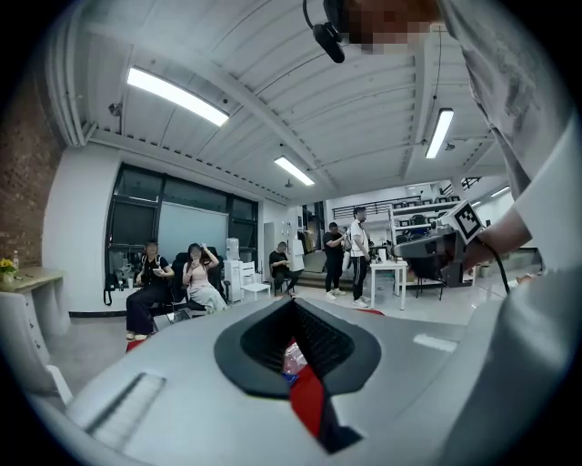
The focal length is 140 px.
Q: Distance of point (349, 232) from the lens, in centimeters? Tell me briefly.
A: 251 centimeters or so.
Q: Along the viewing direction, how far away is point (276, 148), in centimeters? Tell me briefly.
A: The camera is 235 centimeters from point (276, 148).
Q: In terms of depth, which comes first from the camera: point (303, 249) or point (313, 293)? Tell me briefly.
A: Pretty sure it's point (313, 293).
